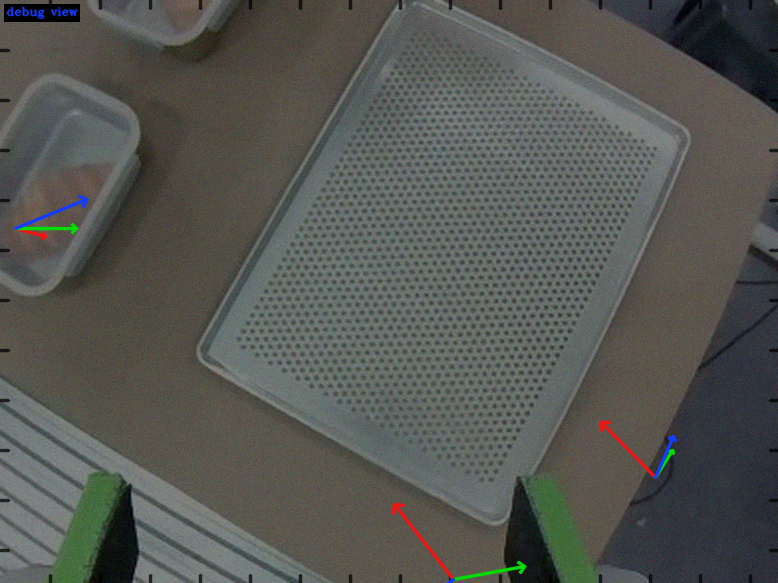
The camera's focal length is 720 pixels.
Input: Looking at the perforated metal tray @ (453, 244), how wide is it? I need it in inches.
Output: I'd say 12.2in.
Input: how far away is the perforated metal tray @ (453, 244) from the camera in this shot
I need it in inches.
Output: It's about 24.7in away.
